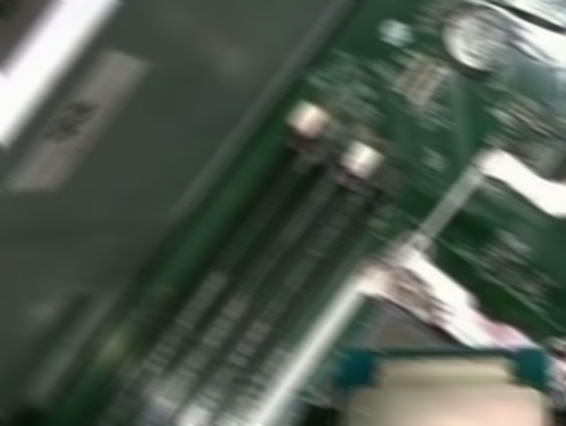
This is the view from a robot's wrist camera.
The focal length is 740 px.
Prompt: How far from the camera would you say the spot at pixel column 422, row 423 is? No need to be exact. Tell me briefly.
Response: Somewhere near 150 millimetres.

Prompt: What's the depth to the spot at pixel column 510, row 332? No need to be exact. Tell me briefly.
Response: About 216 millimetres from the camera.

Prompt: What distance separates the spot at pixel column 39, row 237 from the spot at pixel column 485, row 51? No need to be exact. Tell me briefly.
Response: About 140 millimetres, straight-line.

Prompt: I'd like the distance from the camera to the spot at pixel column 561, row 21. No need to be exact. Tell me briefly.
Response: About 225 millimetres.

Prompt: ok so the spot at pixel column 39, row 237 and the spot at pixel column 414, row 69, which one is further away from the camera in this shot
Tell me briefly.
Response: The spot at pixel column 414, row 69, by depth.

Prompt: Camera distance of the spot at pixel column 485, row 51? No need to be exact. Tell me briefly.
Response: Around 223 millimetres.

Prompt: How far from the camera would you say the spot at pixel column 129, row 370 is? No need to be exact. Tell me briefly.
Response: The depth is 249 millimetres.

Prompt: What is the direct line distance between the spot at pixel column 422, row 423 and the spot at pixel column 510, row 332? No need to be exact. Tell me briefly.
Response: Best guess: 78 millimetres.

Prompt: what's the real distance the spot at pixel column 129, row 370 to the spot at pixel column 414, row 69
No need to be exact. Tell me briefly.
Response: I'd say 132 millimetres.

